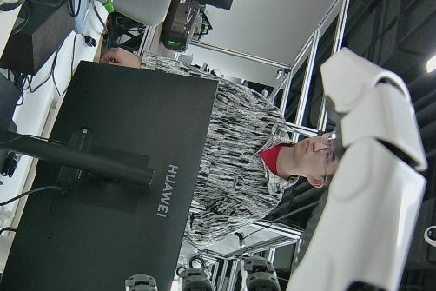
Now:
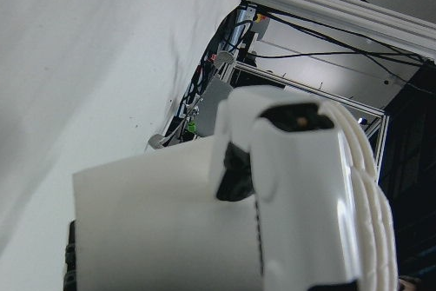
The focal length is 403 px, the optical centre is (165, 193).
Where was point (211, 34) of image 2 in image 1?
out of view
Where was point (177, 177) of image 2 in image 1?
out of view
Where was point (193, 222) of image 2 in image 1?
out of view
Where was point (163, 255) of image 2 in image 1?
out of view
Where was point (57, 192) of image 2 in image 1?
out of view
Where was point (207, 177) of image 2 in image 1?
out of view
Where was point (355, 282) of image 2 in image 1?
on the gripper
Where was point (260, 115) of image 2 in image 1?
on the gripper
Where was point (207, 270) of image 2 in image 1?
out of view
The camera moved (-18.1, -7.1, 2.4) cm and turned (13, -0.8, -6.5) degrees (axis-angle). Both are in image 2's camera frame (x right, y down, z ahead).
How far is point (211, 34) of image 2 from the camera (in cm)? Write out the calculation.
Match in image 1: out of view, so can't triangulate
Depth ≈ 73.5 cm
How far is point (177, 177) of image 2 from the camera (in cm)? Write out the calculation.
Match in image 1: out of view, so can't triangulate
Depth ≈ 13.4 cm
